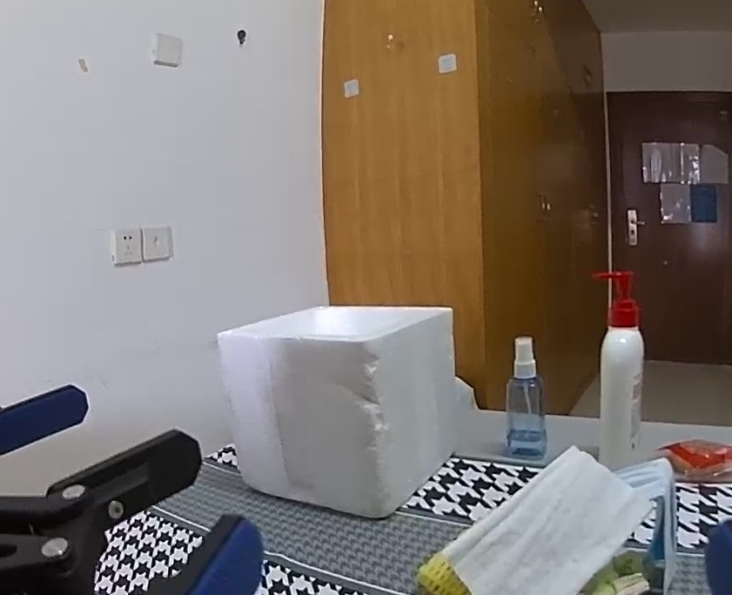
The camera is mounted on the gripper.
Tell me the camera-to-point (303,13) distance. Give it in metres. Close to 1.72 m.
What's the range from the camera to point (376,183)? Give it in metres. Approximately 1.76 m.
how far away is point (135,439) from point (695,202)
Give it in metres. Somewhere around 3.69 m.
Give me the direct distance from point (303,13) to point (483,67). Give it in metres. 0.68 m
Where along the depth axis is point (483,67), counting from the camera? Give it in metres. About 1.57 m.
